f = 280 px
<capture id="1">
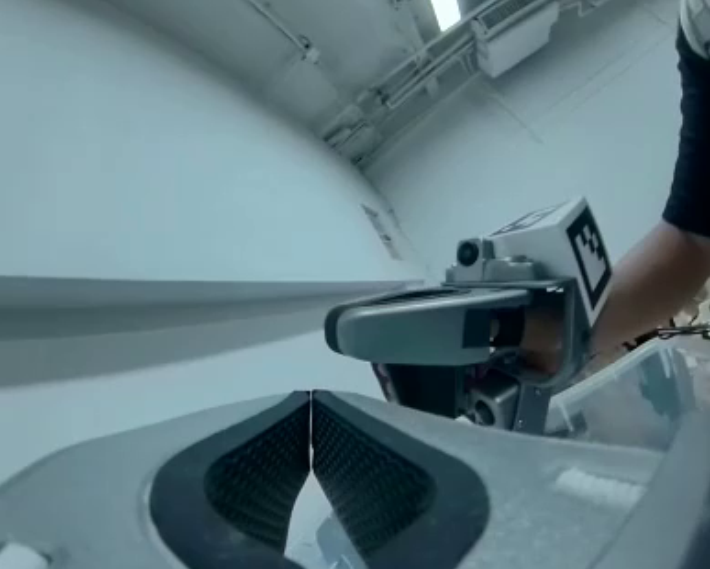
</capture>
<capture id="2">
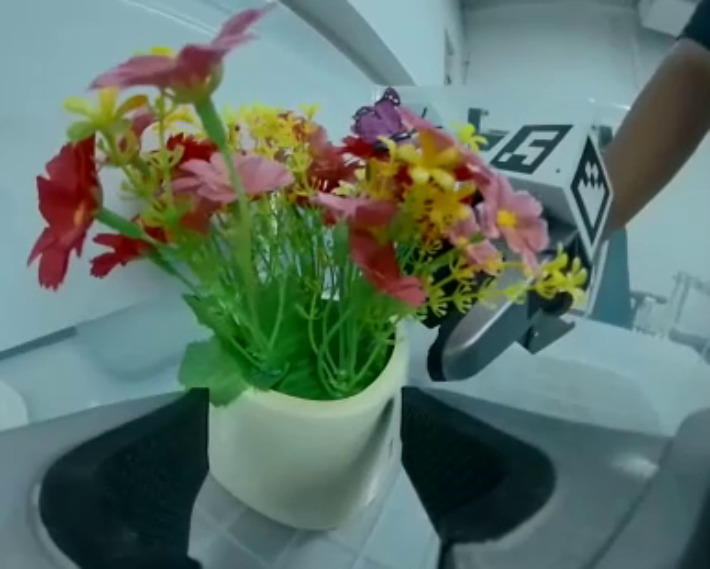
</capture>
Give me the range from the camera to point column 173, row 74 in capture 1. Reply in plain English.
That's 0.90 metres.
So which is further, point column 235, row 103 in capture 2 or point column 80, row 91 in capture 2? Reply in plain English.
It would be point column 235, row 103 in capture 2.
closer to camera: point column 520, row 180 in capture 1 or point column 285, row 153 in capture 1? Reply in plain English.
Closer: point column 285, row 153 in capture 1
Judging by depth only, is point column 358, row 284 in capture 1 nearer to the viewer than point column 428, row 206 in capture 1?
Yes.
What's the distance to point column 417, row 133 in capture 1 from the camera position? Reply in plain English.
Roughly 2.91 metres.
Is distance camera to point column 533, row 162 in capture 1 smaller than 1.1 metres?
No.
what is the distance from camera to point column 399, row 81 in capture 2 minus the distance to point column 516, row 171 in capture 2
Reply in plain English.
It's 1.04 metres farther away.
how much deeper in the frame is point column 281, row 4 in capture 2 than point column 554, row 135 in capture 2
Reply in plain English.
Approximately 0.41 metres.
